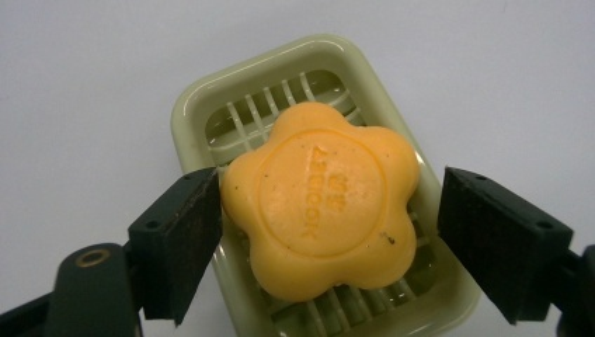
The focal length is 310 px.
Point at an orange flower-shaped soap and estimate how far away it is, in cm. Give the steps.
Pixel: (316, 190)
Opposite edges: (227, 215), (415, 181)
Apparent span = √((415 − 227)² + (215 − 181)²) = 191 px
True span ≈ 5.0 cm
Depth = focal length × true span ÷ apparent span = 310 × 5.0 ÷ 191 = 8.1 cm
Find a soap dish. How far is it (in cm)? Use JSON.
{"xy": [316, 69], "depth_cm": 13.6}
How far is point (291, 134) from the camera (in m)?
0.083
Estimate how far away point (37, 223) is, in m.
0.147
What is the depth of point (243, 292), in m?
0.104
